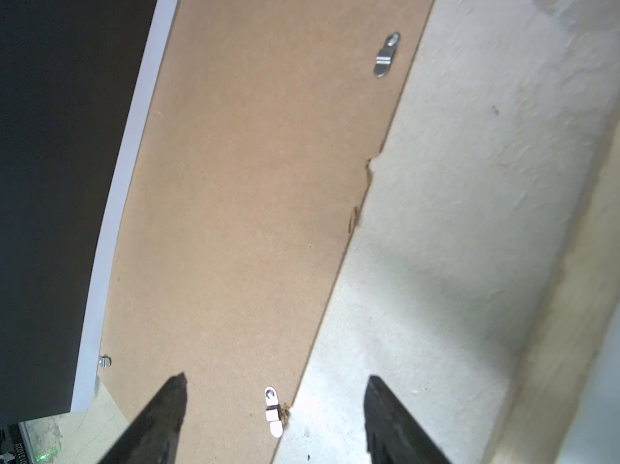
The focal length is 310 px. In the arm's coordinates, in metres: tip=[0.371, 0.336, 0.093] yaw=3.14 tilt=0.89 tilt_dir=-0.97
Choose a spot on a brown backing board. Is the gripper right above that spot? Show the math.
Brown backing board: at (271, 109)
Going straight down, the gripper lands at: (356, 359)
Offset right in the picture ≈ -0.046 m
Offset up in the picture ≈ 0.146 m
Picture right, in the arm's axes = (cos(yaw), sin(yaw)) = (cos(3.14), sin(3.14)) = (-1.000, 0.002)
Picture up, in the arm's axes = (-sin(yaw), cos(yaw)) = (-0.002, -1.000)
Move = offset right × picture right + offset up × picture up = -0.046 × (-1.000, 0.002) + 0.146 × (-0.002, -1.000) = (0.046, -0.146) m
Target = tip + move = (0.371, 0.336) + (0.046, -0.146) = (0.417, 0.190) m
Length of the move = √(0.046² + (-0.146)²) = 0.153 m
Lined up (within 0.02 m)? 0.153 ≥ 0.02, so no
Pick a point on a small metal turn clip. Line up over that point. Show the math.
Small metal turn clip: at (385, 55)
Going straight down, the gripper lands at: (356, 359)
Offset right in the picture ≈ 0.030 m
Offset up in the picture ≈ 0.148 m
Picture right, in the arm's axes = (cos(yaw), sin(yaw)) = (cos(3.14), sin(3.14)) = (-1.000, 0.002)
Picture up, in the arm's axes = (-sin(yaw), cos(yaw)) = (-0.002, -1.000)
Move = offset right × picture right + offset up × picture up = 0.030 × (-1.000, 0.002) + 0.148 × (-0.002, -1.000) = (-0.030, -0.148) m
Target = tip + move = (0.371, 0.336) + (-0.030, -0.148) = (0.341, 0.188) m
Length of the move = √((-0.030)² + (-0.148)²) = 0.151 m
Lined up already (within 0.02 m)? 0.151 ≥ 0.02, so no
